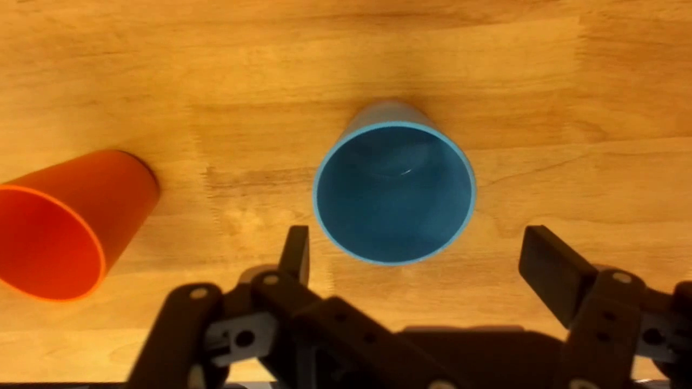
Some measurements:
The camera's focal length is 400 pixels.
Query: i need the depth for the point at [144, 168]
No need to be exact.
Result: approximately 28 cm
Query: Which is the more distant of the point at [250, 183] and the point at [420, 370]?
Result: the point at [250, 183]
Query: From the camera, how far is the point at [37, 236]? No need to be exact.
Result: approximately 26 cm
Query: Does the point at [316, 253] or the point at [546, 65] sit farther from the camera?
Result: the point at [316, 253]
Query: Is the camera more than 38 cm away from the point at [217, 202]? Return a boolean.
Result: false
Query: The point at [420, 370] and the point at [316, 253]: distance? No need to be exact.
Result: approximately 24 cm
